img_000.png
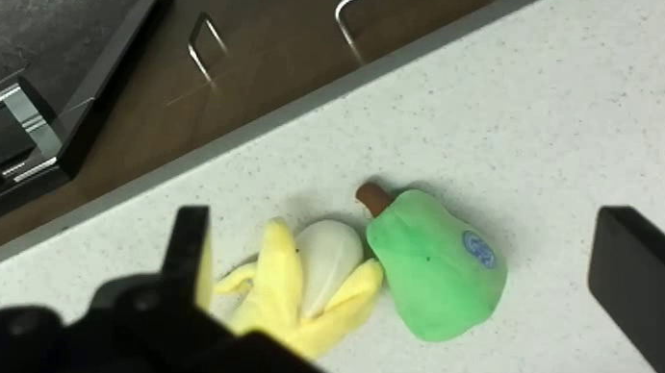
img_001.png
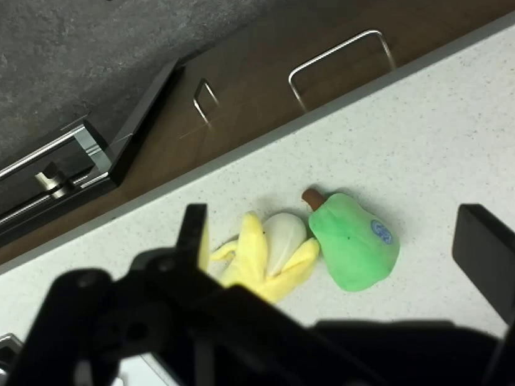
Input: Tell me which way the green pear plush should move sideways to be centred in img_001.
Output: left
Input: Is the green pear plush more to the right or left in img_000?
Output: right
